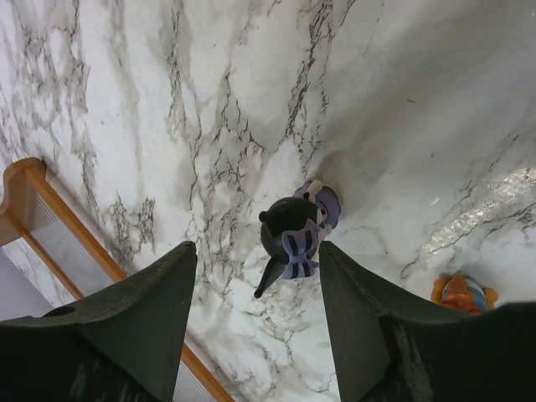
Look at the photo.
### How far must the jaws travel forward to reach the level of the wooden rail? Give it in inches. Number only.
7.6

### Relative to my gripper, is the wooden rail on the left or the right?
left

